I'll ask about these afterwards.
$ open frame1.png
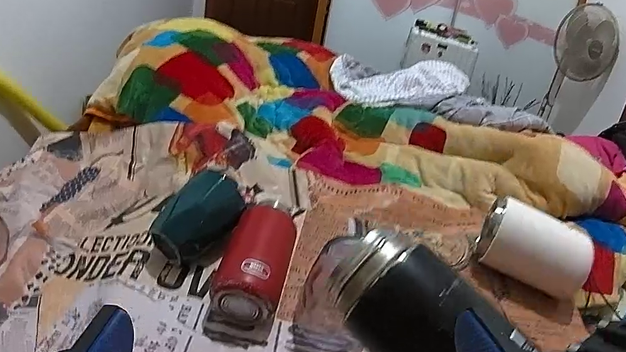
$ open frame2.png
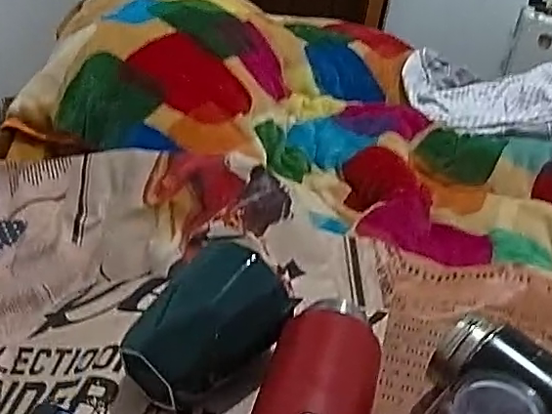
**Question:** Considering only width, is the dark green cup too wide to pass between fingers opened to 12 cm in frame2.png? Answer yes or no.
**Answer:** no

